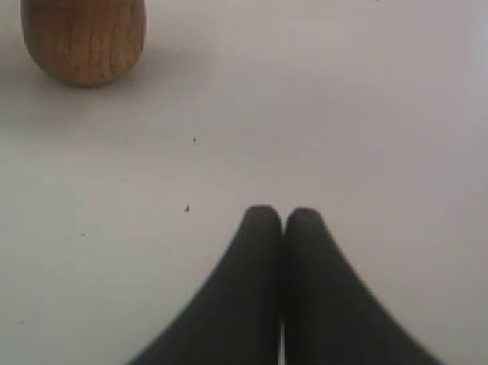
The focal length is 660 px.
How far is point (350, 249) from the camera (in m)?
0.36
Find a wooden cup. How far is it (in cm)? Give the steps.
Pixel: (83, 14)
Edges: (22, 12), (145, 12)
Span in pixels = 145 − 22 = 123 px
Real span ≈ 7.8 cm
Depth = focal length × real span / span in pixels = 660 × 7.8 / 123 = 41.9 cm
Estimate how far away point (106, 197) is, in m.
0.37
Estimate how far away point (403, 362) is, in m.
0.07
